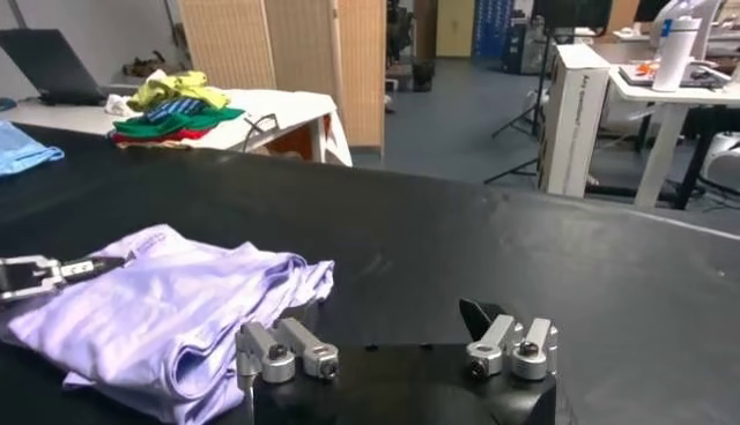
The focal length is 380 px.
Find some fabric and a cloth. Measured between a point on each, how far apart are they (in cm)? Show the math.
Fabric: pixel (134, 127), depth: about 92.5 cm
Cloth: pixel (134, 329), depth: about 32.5 cm
Offset across the image: about 49.4 cm
Depth offset = 92.5 - 32.5 = 60.0 cm
Total distance = sqrt(offset across the image^2 + depth offset^2) = sqrt(49.4^2 + 60.0^2) = 77.7 cm
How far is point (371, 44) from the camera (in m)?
2.514
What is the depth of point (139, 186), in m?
0.715
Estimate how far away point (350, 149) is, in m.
3.034
